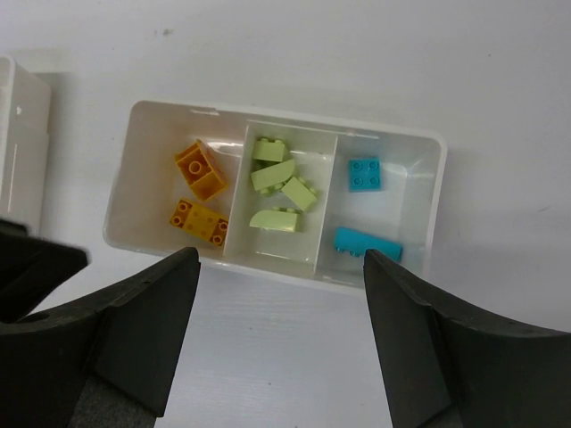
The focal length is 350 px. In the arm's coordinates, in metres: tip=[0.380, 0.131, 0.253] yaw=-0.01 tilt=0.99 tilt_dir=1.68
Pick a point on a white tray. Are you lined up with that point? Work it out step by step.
White tray: pixel (399, 213)
Where the gripper would land, going straight down: (321, 252)
Error right in the picture: about 0.077 m
Error up in the picture: about 0.041 m
Picture right, in the arm's axes = (cos(yaw), sin(yaw)) = (cos(-0.01), sin(-0.01)) = (1.000, -0.010)
Picture up, in the arm's axes = (-sin(yaw), cos(yaw)) = (0.010, 1.000)
Move = error right * picture right + error up * picture up = 0.077 * (1.000, -0.010) + 0.041 * (0.010, 1.000) = (0.077, 0.040) m
Goal = tip + move = (0.380, 0.131) + (0.077, 0.040) = (0.457, 0.171) m
Length of the move = sqrt(0.077^2 + 0.040^2) = 0.087 m
Lined up (within 0.02 m)? 0.087 >= 0.02, so no
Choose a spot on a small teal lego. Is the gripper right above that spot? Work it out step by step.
Small teal lego: pixel (363, 169)
Where the gripper would land, going straight down: (321, 252)
Error right in the picture: about 0.040 m
Error up in the picture: about 0.083 m
Picture right, in the arm's axes = (cos(yaw), sin(yaw)) = (cos(-0.01), sin(-0.01)) = (1.000, -0.010)
Picture up, in the arm's axes = (-sin(yaw), cos(yaw)) = (0.010, 1.000)
Move = error right * picture right + error up * picture up = 0.040 * (1.000, -0.010) + 0.083 * (0.010, 1.000) = (0.041, 0.083) m
Goal = tip + move = (0.380, 0.131) + (0.041, 0.083) = (0.421, 0.214) m
Length of the move = sqrt(0.041^2 + 0.083^2) = 0.093 m
Lined up (within 0.02 m)? 0.093 >= 0.02, so no
